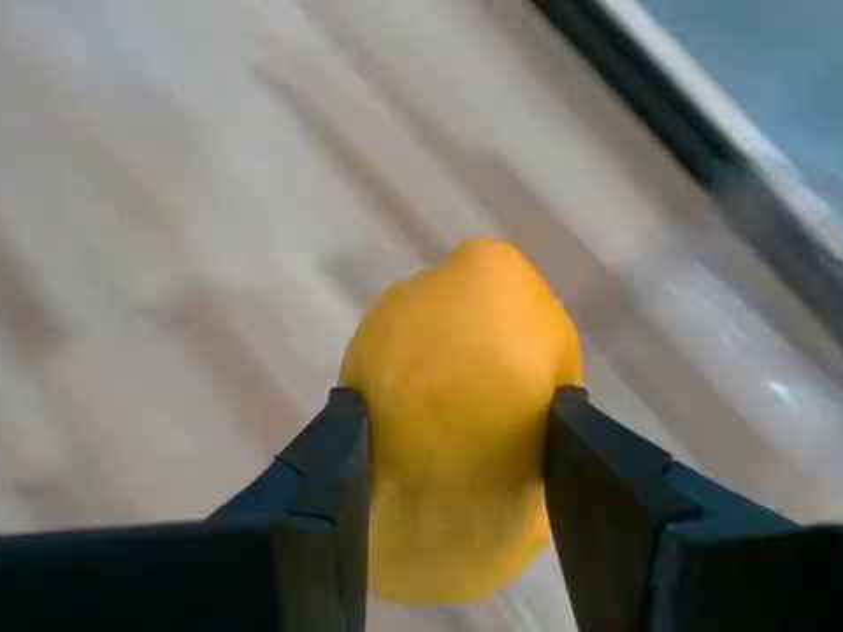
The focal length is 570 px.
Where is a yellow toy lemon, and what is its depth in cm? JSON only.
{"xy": [462, 357], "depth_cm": 9.8}
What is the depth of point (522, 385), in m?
0.098
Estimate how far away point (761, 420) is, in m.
0.295
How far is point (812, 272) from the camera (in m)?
0.282
